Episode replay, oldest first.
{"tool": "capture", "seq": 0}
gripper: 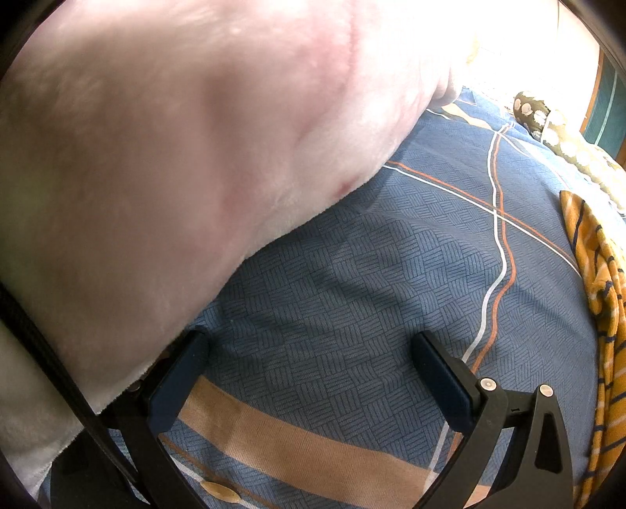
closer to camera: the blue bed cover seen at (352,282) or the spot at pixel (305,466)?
the spot at pixel (305,466)
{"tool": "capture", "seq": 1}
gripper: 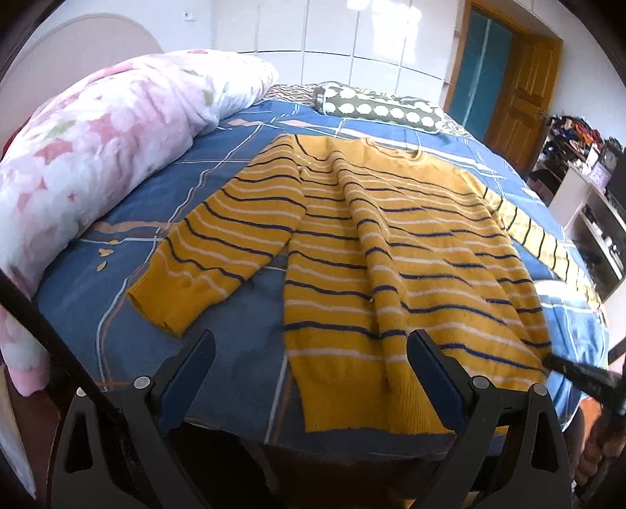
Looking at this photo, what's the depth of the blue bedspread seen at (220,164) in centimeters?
38.5 centimetres
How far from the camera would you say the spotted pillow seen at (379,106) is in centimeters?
59.3 centimetres
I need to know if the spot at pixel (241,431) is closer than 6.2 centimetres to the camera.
no
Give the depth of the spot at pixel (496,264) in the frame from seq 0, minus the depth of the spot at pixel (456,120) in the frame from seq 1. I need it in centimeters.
-226.7 centimetres
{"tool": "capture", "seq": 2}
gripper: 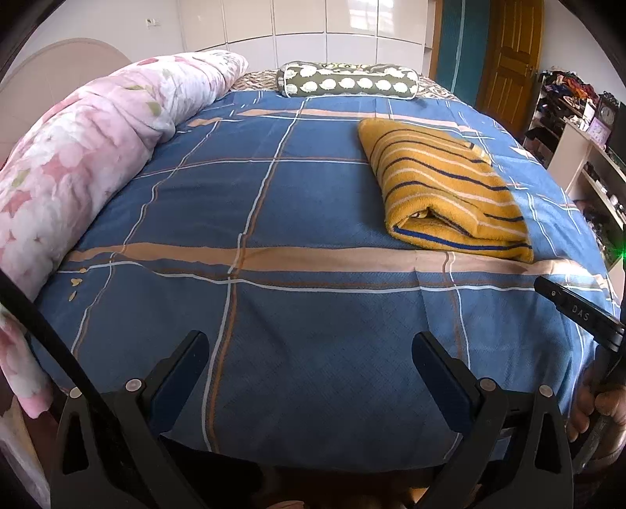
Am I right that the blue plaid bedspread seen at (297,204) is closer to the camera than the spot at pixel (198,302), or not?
no
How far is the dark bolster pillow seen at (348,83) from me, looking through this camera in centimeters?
52.8 centimetres
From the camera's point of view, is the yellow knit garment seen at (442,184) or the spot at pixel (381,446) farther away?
the yellow knit garment seen at (442,184)
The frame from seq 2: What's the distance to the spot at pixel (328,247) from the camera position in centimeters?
24.2 centimetres
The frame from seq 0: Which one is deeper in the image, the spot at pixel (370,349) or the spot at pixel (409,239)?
the spot at pixel (409,239)
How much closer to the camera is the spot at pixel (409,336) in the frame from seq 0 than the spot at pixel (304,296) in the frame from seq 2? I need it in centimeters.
11.1 centimetres
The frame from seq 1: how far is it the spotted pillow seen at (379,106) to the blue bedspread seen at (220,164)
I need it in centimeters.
51.8 centimetres
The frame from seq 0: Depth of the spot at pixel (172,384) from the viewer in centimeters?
6.6 centimetres
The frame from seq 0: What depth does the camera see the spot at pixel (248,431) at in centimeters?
7.6 centimetres
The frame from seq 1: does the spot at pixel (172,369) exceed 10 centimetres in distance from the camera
no
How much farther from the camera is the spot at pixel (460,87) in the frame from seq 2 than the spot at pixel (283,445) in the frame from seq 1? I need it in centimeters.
195.0 centimetres
